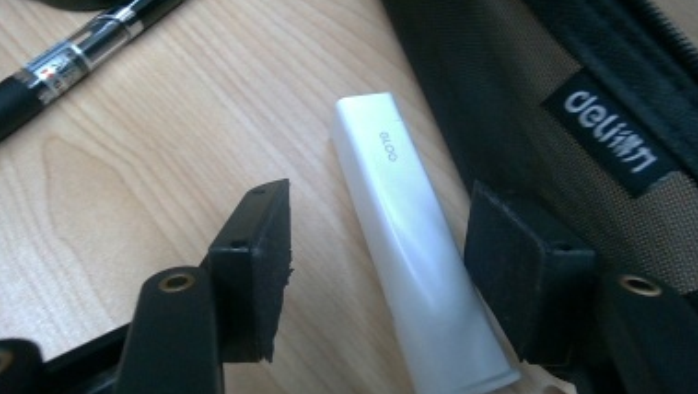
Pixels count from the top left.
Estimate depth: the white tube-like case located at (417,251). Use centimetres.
11 centimetres.
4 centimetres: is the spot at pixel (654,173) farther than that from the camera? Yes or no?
Yes.
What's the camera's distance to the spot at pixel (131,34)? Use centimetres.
I'd say 14 centimetres.
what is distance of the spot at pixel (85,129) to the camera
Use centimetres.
It's roughly 13 centimetres from the lens.
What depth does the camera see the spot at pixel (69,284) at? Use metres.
0.11 metres from the camera.
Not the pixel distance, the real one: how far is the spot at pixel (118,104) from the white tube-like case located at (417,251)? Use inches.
Around 4 inches, point to point.
